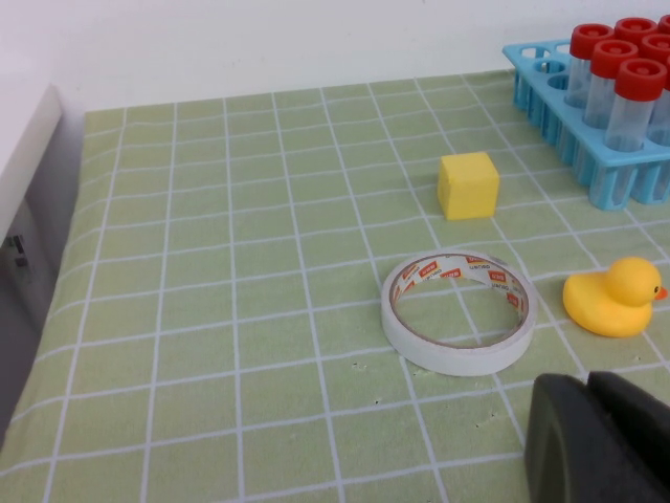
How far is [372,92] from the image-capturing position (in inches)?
26.87

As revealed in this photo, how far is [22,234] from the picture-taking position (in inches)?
25.50

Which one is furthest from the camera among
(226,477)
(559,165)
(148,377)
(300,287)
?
(559,165)

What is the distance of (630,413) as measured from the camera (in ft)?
0.32

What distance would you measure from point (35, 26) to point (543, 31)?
51.6 cm

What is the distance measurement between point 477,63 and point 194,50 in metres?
0.30

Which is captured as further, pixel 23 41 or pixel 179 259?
pixel 23 41

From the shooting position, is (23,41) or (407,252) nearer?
(407,252)

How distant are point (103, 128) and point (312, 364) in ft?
1.28

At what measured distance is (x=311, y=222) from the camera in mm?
511

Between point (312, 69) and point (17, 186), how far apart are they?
31.3cm

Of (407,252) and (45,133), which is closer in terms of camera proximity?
(407,252)

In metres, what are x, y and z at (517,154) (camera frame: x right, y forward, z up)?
(0.162, 0.576, 0.092)

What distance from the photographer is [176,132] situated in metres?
0.64

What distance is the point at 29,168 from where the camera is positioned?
578 millimetres

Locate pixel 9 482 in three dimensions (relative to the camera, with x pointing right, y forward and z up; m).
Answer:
(-0.174, 0.341, -0.120)

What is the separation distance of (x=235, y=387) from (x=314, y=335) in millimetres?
62

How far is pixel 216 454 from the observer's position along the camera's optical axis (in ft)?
1.15

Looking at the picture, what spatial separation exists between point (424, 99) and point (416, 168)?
0.13 metres

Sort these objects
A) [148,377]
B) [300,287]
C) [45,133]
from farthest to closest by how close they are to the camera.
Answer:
[45,133] > [300,287] > [148,377]

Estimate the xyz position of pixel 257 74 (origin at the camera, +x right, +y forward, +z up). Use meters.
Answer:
(-0.085, 0.678, 0.193)

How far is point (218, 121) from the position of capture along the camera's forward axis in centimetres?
65.1

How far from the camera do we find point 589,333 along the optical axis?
40.3 centimetres
